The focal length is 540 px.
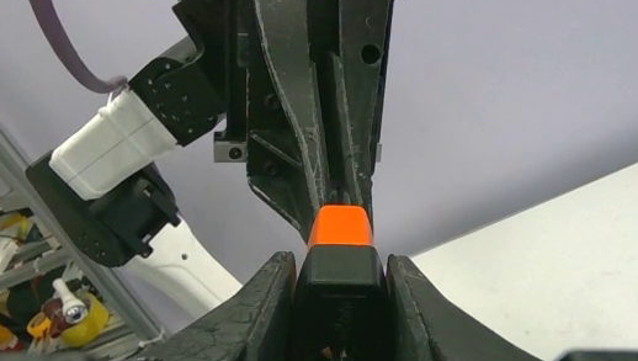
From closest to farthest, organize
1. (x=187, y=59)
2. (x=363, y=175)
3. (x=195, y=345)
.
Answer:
(x=195, y=345) → (x=363, y=175) → (x=187, y=59)

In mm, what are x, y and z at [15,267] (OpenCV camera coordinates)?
(-738, 214, 1333)

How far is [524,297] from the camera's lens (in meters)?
0.71

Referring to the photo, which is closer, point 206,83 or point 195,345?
point 195,345

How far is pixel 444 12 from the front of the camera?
735 millimetres

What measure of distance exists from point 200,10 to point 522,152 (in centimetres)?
68.5

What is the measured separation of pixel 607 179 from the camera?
0.84 metres

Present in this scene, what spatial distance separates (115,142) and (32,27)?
1.089 ft

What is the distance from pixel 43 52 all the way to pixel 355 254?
0.68 metres

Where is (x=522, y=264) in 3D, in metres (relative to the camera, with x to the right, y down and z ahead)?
(0.300, 0.123, 0.765)

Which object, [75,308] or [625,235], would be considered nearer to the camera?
[625,235]

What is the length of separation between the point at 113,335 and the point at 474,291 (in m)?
0.65

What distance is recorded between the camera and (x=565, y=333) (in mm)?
642

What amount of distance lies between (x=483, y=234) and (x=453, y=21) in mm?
335

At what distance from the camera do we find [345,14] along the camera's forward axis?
207 millimetres

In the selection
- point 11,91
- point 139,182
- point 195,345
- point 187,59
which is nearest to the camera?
point 195,345

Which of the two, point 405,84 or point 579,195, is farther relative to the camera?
point 579,195

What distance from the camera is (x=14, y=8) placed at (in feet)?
2.13

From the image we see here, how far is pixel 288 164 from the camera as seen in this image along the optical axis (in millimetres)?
225

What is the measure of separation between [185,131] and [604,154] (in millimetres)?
774

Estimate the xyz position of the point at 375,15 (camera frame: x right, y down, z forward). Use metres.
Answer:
(0.022, -0.064, 0.210)

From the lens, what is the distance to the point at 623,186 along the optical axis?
2.668 ft

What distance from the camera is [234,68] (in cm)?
23.8
